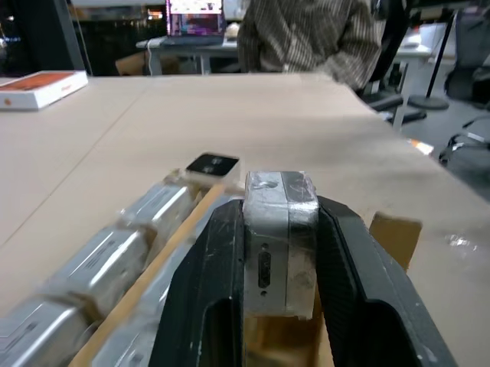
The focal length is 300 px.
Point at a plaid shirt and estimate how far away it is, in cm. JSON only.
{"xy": [331, 37], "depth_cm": 95.8}
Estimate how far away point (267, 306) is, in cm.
9.6
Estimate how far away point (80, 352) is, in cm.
11.5
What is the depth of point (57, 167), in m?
0.319
